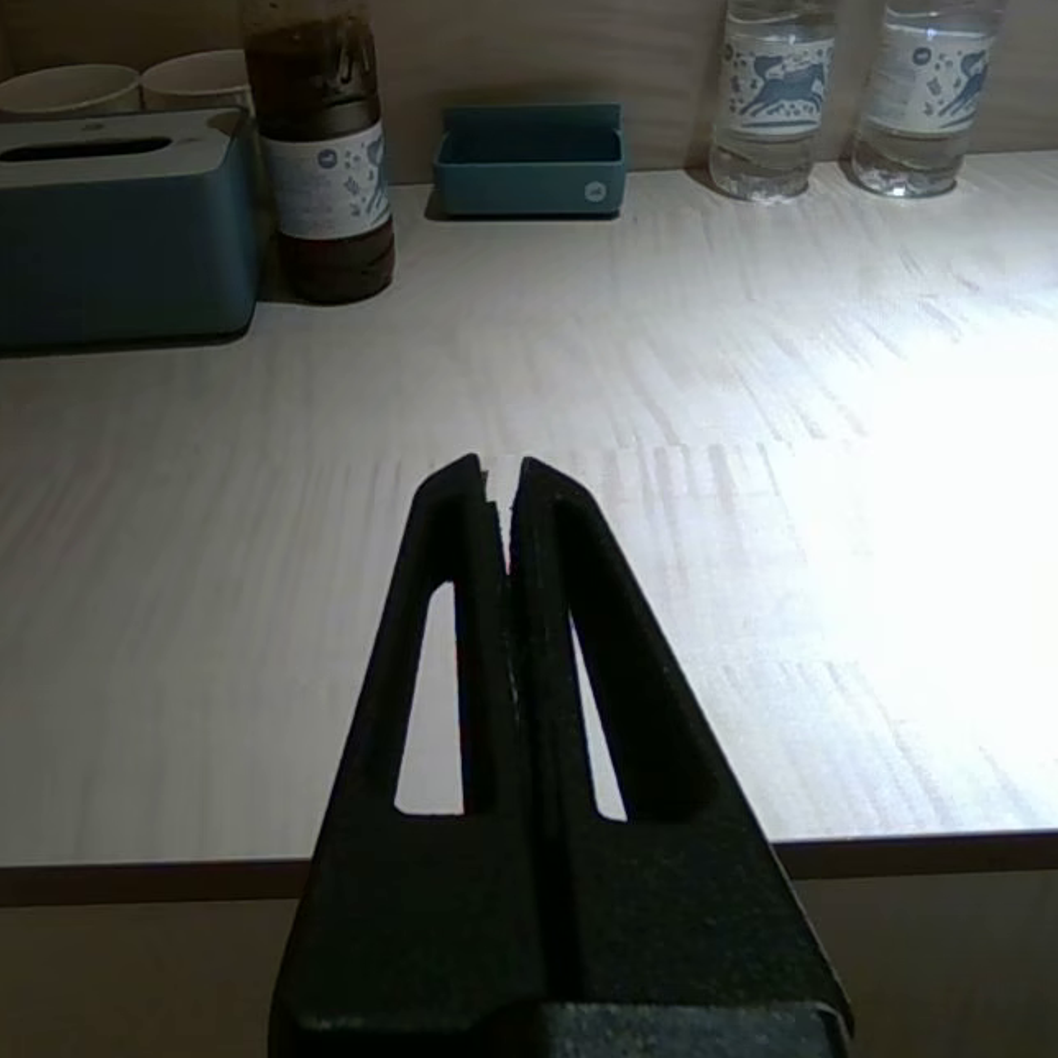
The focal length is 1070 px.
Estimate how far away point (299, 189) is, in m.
0.55
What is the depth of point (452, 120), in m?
0.68
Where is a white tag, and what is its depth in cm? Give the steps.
Pixel: (324, 174)
Endpoints: (273, 191), (387, 179)
Span in the image = √((387 − 273)² + (191 − 179)²) = 115 px
Actual span ≈ 5.9 cm
Depth = focal length × actual span / span in the image = 1070 × 5.9 / 115 = 54.9 cm
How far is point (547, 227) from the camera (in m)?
0.65
